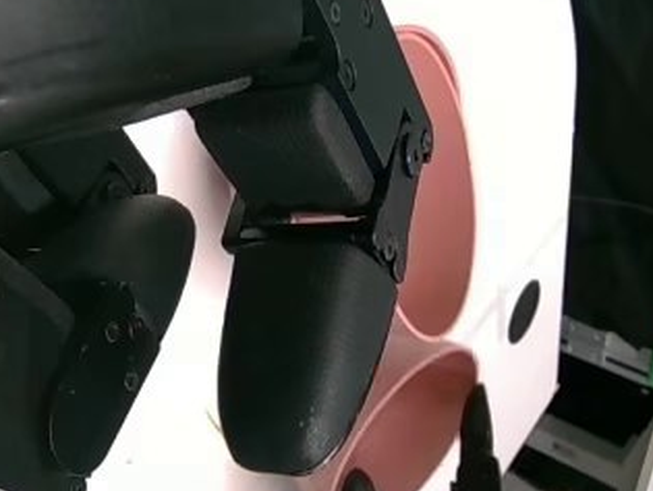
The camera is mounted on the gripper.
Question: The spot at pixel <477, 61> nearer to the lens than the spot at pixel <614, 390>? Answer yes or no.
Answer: Yes.

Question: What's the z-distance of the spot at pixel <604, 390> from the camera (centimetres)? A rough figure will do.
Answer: 147 cm.

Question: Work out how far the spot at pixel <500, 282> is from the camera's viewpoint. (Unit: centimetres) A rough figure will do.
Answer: 64 cm.

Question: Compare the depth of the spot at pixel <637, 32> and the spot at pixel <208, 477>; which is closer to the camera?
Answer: The spot at pixel <208, 477>.

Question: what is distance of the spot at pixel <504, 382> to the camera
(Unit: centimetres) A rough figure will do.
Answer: 73 cm.

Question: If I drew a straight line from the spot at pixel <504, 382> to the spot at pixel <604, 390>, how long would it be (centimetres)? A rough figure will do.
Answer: 83 cm.

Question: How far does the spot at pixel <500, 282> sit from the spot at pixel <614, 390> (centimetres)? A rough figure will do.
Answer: 92 cm.

